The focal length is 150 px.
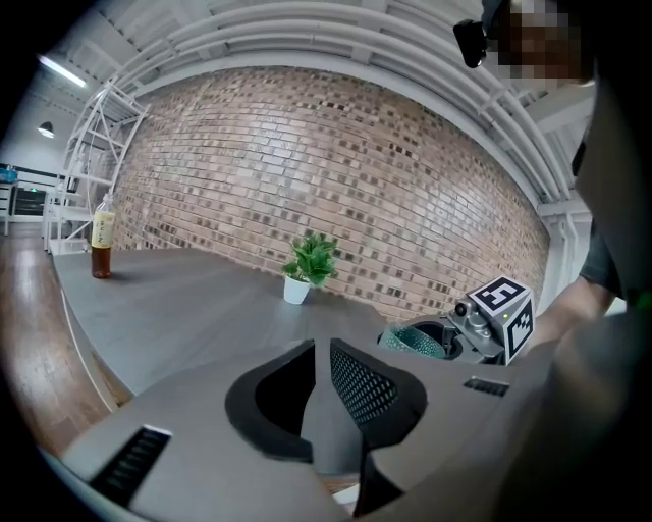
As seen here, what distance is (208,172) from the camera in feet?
2.569

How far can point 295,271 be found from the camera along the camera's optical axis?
563mm

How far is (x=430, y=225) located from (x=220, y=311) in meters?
1.153

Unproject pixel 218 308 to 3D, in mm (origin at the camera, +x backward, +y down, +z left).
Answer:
(-362, 133, 293)

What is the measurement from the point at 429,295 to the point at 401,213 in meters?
0.580

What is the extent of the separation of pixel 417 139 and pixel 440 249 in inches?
31.16

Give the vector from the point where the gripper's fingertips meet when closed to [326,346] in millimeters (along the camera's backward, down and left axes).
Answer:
(-270, 178, 5)

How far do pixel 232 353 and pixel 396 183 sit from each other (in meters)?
1.083

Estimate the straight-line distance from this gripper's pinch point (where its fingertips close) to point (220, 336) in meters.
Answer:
0.302

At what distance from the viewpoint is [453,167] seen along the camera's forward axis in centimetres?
84.5

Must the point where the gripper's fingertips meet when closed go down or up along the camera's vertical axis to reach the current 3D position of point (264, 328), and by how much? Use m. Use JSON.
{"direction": "down", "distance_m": 0.124}

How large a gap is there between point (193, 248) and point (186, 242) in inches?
4.90

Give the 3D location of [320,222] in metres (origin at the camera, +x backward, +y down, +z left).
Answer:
(-0.848, -0.209, 0.028)

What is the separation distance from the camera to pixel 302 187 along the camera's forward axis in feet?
2.703

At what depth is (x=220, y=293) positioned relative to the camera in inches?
17.52

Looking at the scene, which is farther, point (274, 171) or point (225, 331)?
point (274, 171)

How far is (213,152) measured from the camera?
0.770 meters

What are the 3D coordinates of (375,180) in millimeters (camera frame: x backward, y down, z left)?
(-838, -473, -298)

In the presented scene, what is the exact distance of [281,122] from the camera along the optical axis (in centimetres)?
77.5

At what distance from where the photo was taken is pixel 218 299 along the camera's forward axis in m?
0.404

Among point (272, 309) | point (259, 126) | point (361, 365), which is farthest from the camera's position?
point (259, 126)

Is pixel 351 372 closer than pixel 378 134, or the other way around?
pixel 351 372

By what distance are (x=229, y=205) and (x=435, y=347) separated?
1068 mm

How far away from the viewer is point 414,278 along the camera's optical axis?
903 mm

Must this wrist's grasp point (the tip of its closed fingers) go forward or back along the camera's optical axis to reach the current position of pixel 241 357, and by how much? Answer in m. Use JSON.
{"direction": "forward", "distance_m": 0.135}

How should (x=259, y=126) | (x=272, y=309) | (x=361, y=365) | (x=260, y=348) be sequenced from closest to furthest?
(x=361, y=365), (x=260, y=348), (x=272, y=309), (x=259, y=126)

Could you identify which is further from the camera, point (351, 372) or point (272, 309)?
point (272, 309)
